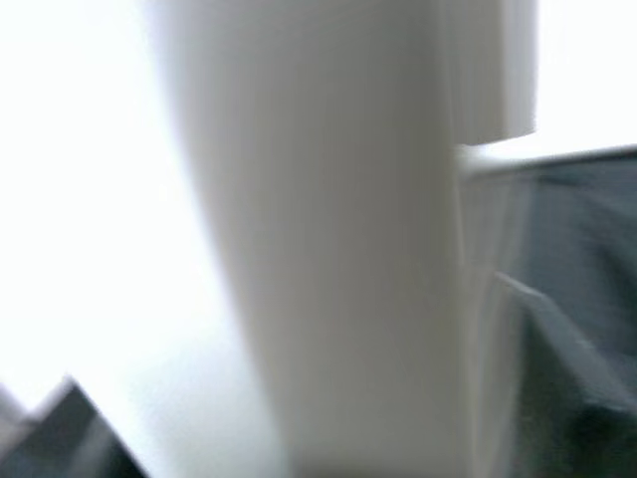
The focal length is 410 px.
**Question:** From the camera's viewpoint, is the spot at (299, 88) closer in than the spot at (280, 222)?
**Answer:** yes

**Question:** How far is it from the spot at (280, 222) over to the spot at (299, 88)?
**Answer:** 3.9 centimetres

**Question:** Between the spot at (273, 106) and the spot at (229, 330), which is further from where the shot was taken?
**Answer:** the spot at (229, 330)

